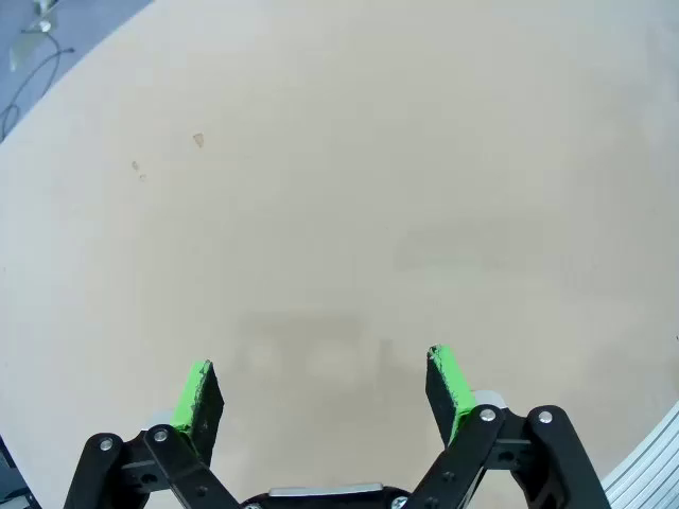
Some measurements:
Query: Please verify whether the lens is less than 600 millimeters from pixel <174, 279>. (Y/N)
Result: Y
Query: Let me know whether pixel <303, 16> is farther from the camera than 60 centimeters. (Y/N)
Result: N
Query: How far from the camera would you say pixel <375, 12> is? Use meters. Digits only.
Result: 0.265
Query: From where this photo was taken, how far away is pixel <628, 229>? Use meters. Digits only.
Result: 0.237
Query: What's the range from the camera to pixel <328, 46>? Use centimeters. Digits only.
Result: 26.6
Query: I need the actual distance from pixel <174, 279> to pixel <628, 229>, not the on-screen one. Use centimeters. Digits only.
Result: 34.4
